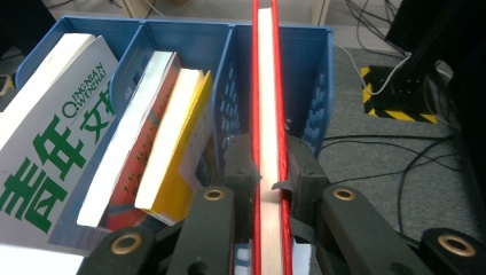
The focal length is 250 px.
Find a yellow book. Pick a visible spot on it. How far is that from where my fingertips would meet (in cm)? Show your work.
Where the fingertips would meet: pixel (262, 152), depth ≈ 11.2 cm
Yellow book: pixel (172, 180), depth ≈ 21.8 cm
Ahead = object depth - fingertip depth = 21.8 - 11.2 = 10.6 cm
Right of the fingertips ≈ -7.0 cm
Down from the fingertips ≈ 3.1 cm
Straight-line distance = √(ahead² + right² + down²) = √(10.6² + (-7.0)² + 3.1²) = 13.1 cm
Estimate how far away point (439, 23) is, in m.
0.93
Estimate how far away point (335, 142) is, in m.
1.16
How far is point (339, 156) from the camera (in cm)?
113.1
